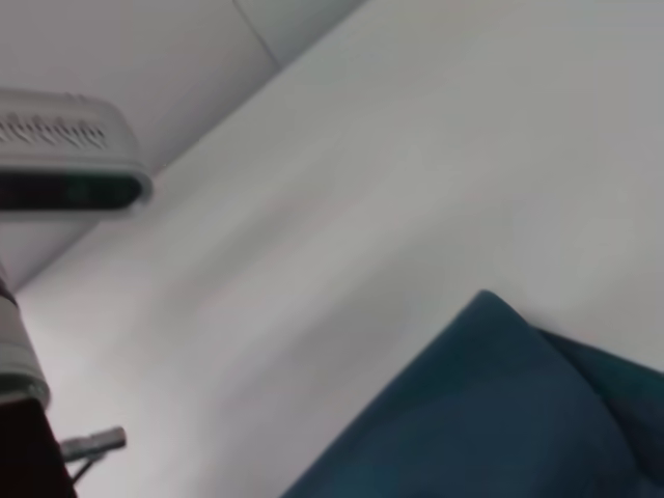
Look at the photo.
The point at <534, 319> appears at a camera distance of 29.4 centimetres.
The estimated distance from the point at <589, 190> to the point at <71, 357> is 39.7 centimetres.
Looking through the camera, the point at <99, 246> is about 61.8 centimetres away.
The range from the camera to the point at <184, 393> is 39.4 centimetres.
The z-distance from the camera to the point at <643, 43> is 38.8 centimetres.
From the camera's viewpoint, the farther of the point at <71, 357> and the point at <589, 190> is the point at <71, 357>.
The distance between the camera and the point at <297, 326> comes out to 38.0 centimetres.
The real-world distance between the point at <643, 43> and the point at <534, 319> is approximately 20.8 centimetres.
